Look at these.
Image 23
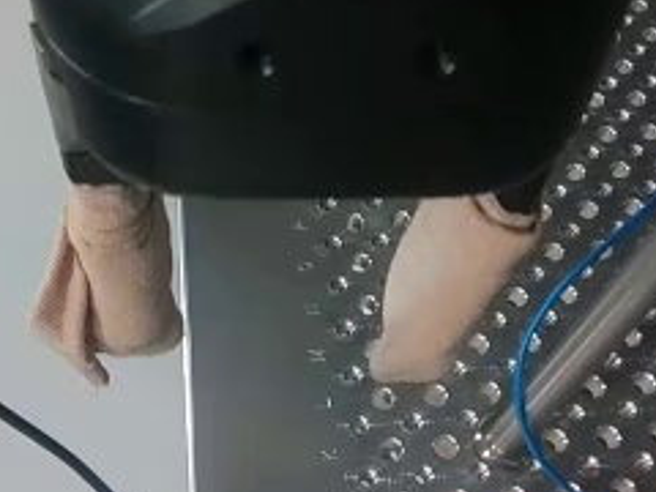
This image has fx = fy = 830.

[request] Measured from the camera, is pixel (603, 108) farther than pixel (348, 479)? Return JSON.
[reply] {"estimate": true}
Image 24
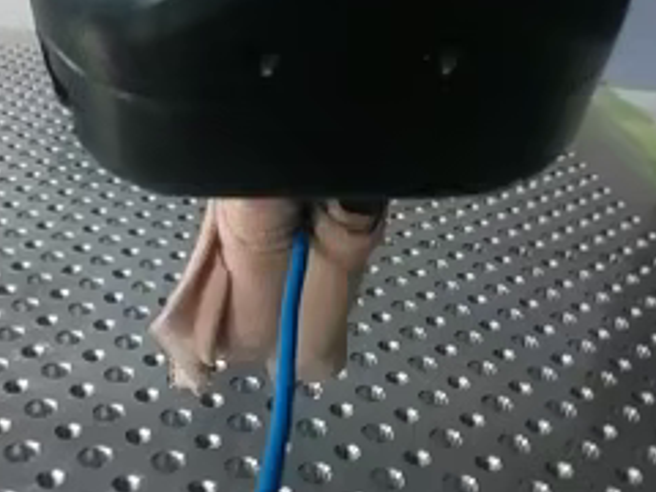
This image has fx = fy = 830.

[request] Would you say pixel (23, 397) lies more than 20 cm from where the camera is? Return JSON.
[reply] {"estimate": true}
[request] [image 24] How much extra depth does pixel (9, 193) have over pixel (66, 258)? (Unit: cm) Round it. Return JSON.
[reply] {"estimate_cm": 6}
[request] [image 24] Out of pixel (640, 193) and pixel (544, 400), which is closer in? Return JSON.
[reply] {"estimate": "pixel (544, 400)"}
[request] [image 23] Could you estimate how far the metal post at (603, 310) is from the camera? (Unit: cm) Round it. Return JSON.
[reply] {"estimate_cm": 22}
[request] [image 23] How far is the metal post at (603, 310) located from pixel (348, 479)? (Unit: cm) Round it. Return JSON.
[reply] {"estimate_cm": 12}
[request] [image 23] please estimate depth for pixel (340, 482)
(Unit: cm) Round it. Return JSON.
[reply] {"estimate_cm": 30}
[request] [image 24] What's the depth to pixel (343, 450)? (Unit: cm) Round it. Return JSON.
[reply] {"estimate_cm": 24}
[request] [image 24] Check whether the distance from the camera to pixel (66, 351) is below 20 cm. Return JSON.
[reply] {"estimate": false}
